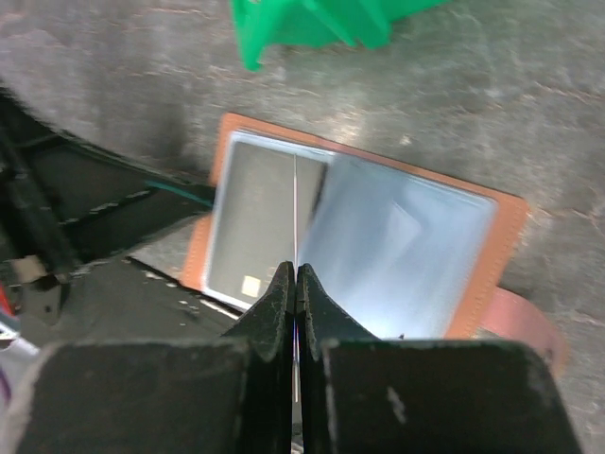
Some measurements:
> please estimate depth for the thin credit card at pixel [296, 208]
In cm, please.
It's roughly 19.6 centimetres from the lens.
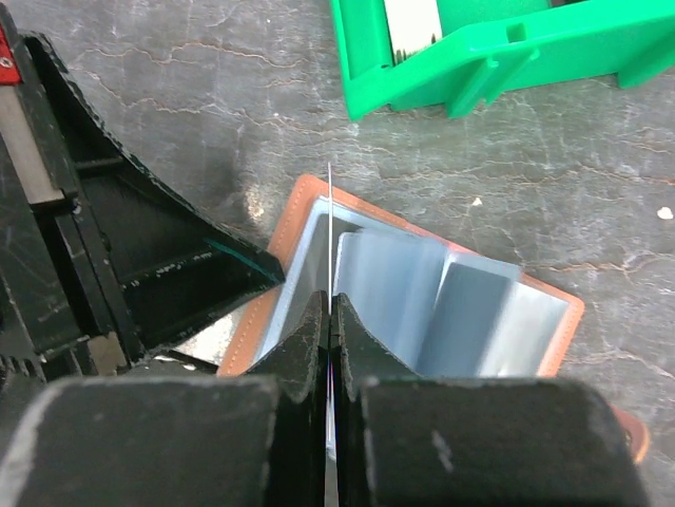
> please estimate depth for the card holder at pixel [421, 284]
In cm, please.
It's roughly 19.6 centimetres from the lens.
